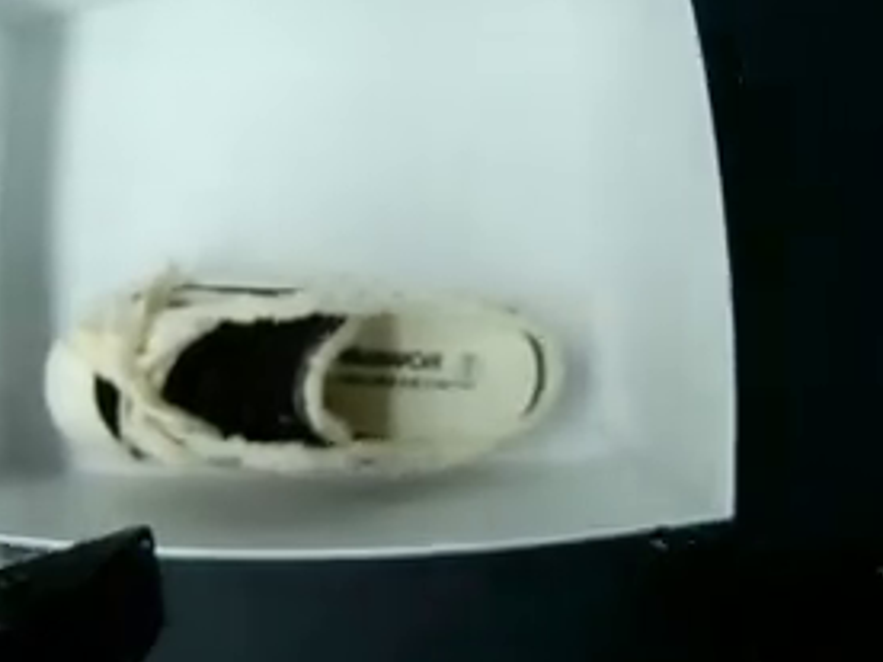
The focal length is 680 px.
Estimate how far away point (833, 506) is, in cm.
33.3
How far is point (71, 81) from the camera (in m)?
0.372
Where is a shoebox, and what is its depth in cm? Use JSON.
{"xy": [375, 46], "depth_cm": 36.0}
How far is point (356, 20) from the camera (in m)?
0.361
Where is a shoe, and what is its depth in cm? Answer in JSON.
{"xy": [193, 375], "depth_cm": 30.0}
